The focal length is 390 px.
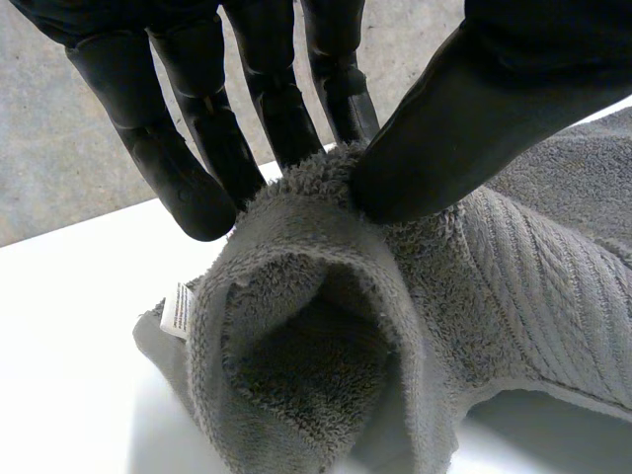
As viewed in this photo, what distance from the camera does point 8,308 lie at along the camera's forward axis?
348 millimetres

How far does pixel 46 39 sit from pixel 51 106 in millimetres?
80

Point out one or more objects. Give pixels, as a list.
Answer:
- label [178,308]

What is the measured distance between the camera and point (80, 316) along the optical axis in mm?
308

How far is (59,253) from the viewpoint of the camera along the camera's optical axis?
45.6 cm

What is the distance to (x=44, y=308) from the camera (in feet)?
1.094

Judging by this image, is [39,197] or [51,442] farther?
[39,197]

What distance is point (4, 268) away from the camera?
0.448 meters

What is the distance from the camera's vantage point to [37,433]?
204 mm

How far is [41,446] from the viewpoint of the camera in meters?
0.196

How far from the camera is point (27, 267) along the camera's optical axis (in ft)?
1.433

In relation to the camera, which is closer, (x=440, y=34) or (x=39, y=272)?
(x=39, y=272)

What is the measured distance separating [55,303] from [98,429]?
18.6 cm

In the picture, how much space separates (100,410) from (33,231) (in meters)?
0.459

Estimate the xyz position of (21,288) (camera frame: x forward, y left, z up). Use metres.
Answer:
(0.382, 0.294, -0.048)

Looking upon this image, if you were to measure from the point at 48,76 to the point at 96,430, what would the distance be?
1.602 feet

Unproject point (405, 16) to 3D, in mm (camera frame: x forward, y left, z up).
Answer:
(661, -152, 385)

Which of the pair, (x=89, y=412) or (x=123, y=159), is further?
(x=123, y=159)
